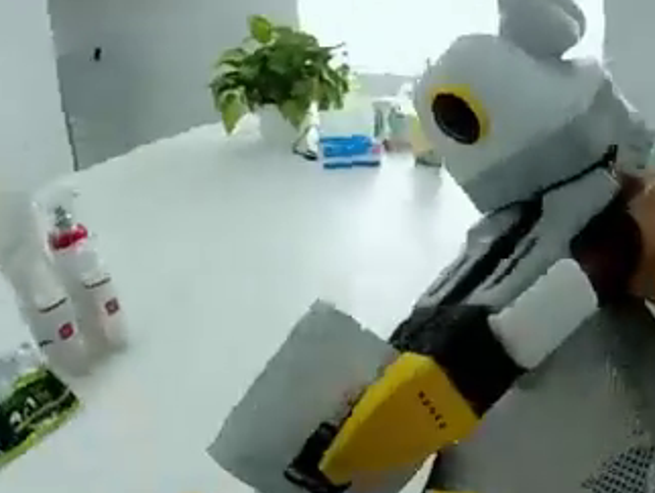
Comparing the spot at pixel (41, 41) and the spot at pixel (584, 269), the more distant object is the spot at pixel (41, 41).
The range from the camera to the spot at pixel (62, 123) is 245.3 cm.
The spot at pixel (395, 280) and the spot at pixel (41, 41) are 289.5 cm apart.
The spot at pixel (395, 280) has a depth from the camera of 50.7 cm.
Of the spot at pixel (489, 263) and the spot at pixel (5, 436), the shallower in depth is the spot at pixel (489, 263).
